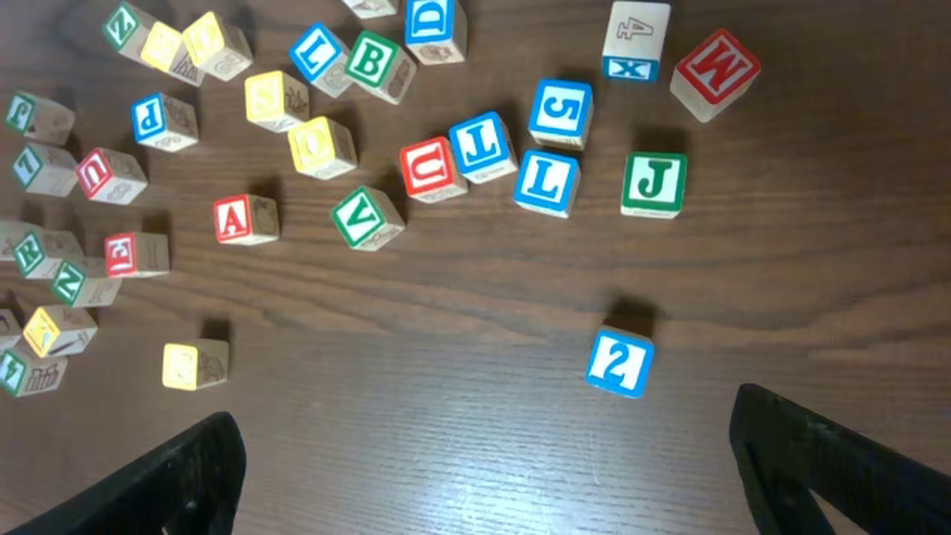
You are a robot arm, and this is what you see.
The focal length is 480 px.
what's the forward distance to the yellow block at 164,43 from the fingertips along the tool axis
In cm, please.
30.9cm
Estimate the gripper-frame move that brings the fingertips to the yellow cube at 321,140. In cm, please.
left by 9.7cm, up by 1.6cm, forward by 24.1cm
Which way should the end effector shift to line up with the yellow block at 164,43, left or right?
left
What's the tool-frame vertical offset between the gripper's line and the yellow block at 164,43 (cm)?
up by 7.4cm
